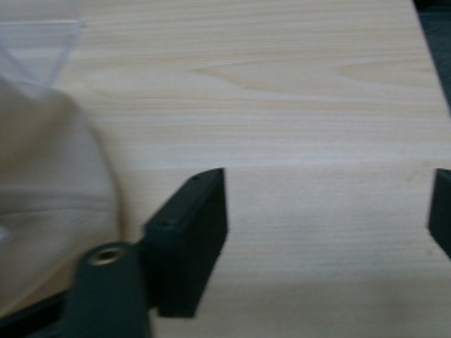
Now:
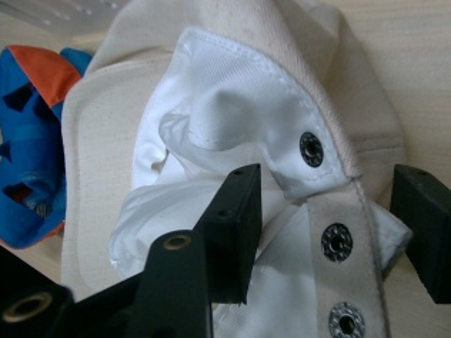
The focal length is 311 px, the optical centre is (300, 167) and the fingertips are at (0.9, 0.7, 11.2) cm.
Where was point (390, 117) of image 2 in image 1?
[105, 186]
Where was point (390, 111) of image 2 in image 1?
[108, 181]
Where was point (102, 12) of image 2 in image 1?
out of view
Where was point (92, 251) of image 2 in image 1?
out of view
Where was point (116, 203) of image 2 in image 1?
out of view
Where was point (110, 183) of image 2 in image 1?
out of view
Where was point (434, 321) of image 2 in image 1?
out of view
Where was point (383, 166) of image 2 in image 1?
[74, 225]
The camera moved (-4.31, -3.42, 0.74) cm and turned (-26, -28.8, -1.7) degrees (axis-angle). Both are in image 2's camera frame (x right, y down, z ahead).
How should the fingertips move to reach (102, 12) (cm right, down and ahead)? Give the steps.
In image 1: out of view, so can't triangulate
Depth by eye ≈ 25.0 cm
Right of the camera ≈ -16.1 cm
Down from the camera ≈ -12.7 cm
From the fingertips = (right, down, depth) − fingertips = (-16.1, -12.7, 25.0) − (0.9, 0.7, 11.2) = (-17.0, -13.4, 13.8) cm
Is that point where the fingertips would close? no
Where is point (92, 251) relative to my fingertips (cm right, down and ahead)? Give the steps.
In image 1: out of view, so can't triangulate
Depth by eye ≈ 22.7 cm
Right of the camera ≈ -15.4 cm
Down from the camera ≈ 6.2 cm
From the fingertips = (right, down, depth) − fingertips = (-15.4, 6.2, 22.7) − (0.9, 0.7, 11.2) = (-16.3, 5.5, 11.5) cm
Is that point where the fingertips would close? no
